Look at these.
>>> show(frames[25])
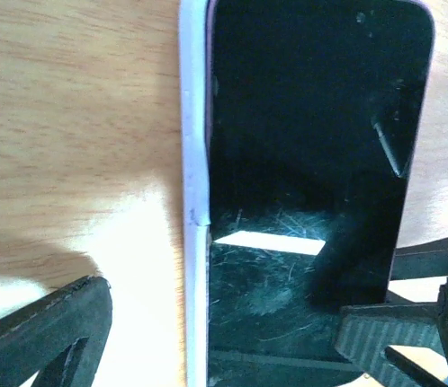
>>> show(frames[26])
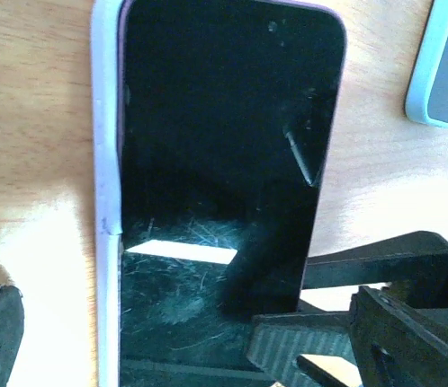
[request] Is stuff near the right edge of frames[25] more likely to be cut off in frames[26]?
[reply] No.
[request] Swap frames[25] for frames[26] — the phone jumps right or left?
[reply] Left.
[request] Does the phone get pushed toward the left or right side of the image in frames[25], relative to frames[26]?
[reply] Right.
